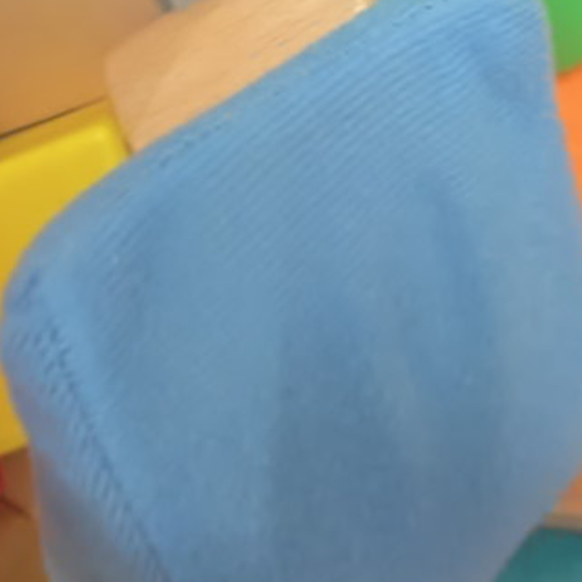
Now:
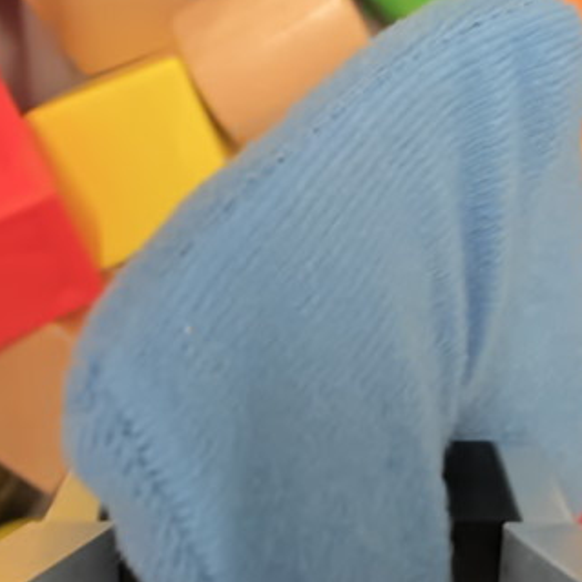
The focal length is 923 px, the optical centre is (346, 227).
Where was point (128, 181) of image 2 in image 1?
hidden
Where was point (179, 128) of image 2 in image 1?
hidden
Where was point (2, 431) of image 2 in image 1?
out of view
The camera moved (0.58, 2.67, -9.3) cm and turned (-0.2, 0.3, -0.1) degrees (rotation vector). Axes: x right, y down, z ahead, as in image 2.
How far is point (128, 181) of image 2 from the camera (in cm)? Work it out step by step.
Same point in image 1: hidden, so can't triangulate
Depth ≈ 24.0 cm
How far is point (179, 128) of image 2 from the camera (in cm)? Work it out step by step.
Same point in image 1: hidden, so can't triangulate
Depth ≈ 23.8 cm
